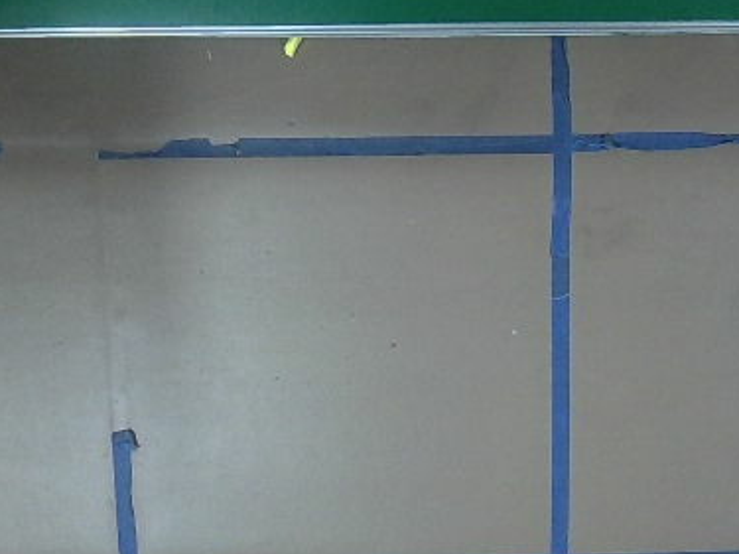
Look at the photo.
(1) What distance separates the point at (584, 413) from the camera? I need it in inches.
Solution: 19.9 in, roughly.
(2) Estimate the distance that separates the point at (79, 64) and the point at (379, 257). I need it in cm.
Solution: Close to 18.9 cm.
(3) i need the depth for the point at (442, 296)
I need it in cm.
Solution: 50.7 cm.
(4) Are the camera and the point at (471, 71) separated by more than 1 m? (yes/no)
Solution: No.
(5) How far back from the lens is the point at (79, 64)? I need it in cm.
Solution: About 51.1 cm.
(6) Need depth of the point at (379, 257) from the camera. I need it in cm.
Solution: I'd estimate 50.8 cm.
